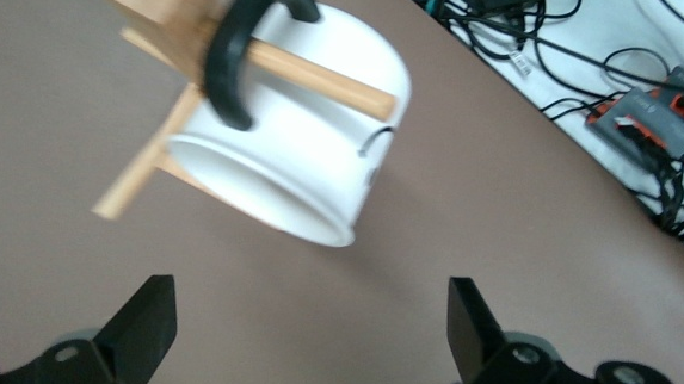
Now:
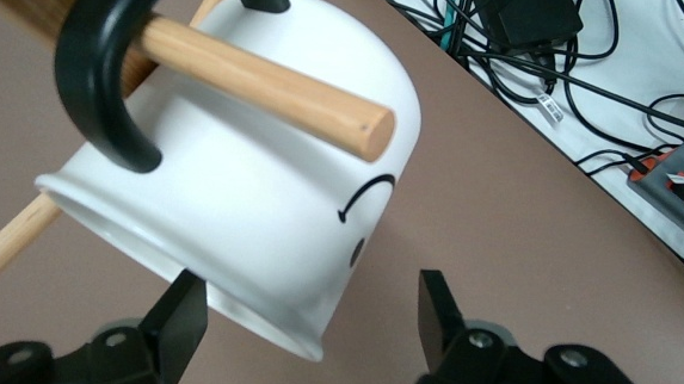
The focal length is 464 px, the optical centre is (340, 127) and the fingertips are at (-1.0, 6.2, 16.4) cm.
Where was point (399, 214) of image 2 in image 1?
[396, 157]
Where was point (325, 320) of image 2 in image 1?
[354, 216]
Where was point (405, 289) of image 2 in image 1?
[400, 220]
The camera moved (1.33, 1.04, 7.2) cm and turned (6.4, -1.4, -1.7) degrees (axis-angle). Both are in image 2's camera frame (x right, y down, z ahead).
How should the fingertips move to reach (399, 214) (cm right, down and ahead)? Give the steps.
Same point in image 1: (396, 157)
Lens distortion: small
Without the rotation = (396, 157) rotated by (-6.4, 1.4, 1.7) degrees = (407, 212)
Disparity in x = 407 - 399 = 8 px, too small to triangulate
Depth ≈ 41.4 cm
Right of the camera = (x - centre x) · depth / focal length = (399 - 340) · 41.4 / 464 = 5.3 cm
Down from the camera = (y - centre y) · depth / focal length = (214 - 127) · 41.4 / 464 = 7.8 cm
From the fingertips = (right, down, depth) - fingertips = (5.3, 7.8, 41.4) - (-1.0, 6.2, 16.4) = (6.3, 1.6, 25.0) cm
Between the fingers? no
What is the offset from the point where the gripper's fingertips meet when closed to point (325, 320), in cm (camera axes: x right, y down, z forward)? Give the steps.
Same point in image 1: (354, 216)
Lens distortion: small
Without the rotation = (354, 216) rotated by (-6.4, 1.4, 1.7) degrees = (362, 272)
Disparity in y = 272 - 320 = -48 px
Pixels from centre = 272 - 127 = 145 px
Depth = (focal length · move down - pixels from centre · move ahead) / disparity = (464 · 1.04 - 145 · 7.2) / (-48) = (482.56 - 1044) / (-48) = -561.44 / (-48) = 11.7 cm
Right of the camera = (x - centre x) · depth / focal length = (325 - 340) · 11.7 / 464 = -0.4 cm
Down from the camera = (y - centre y) · depth / focal length = (320 - 127) · 11.7 / 464 = 4.9 cm
From the fingertips = (right, down, depth) - fingertips = (-0.4, 4.9, 11.7) - (-1.0, 6.2, 16.4) = (0.6, -1.3, -4.7) cm
Between the fingers? maybe
